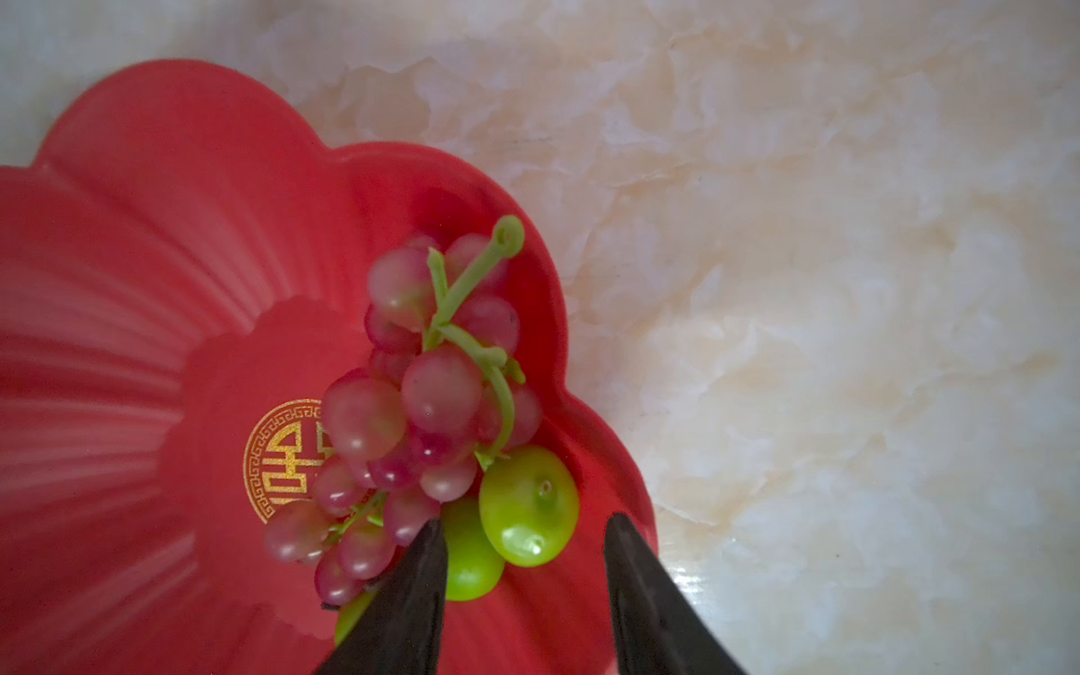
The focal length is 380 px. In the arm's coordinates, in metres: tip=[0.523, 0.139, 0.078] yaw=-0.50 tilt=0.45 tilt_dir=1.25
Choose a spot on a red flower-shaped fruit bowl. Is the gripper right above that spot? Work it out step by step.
Red flower-shaped fruit bowl: pixel (193, 235)
Spot straight below the gripper: (525, 507)
Gap right in the image ≈ -0.117 m
Gap up in the image ≈ 0.077 m
Image right, in the arm's axes = (cos(yaw), sin(yaw)) = (cos(-0.50), sin(-0.50)) = (0.878, -0.479)
Image up, in the arm's axes = (-sin(yaw), cos(yaw)) = (0.479, 0.878)
Move = gap right · image right + gap up · image up = -0.117 · (0.878, -0.479) + 0.077 · (0.479, 0.878) = (-0.066, 0.124) m
Goal = tip + move = (0.523, 0.139) + (-0.066, 0.124) = (0.457, 0.263) m
Distance to move = √((-0.066)² + 0.124²) = 0.140 m
Lined up (within 0.02 m)? 0.140 ≥ 0.02, so no
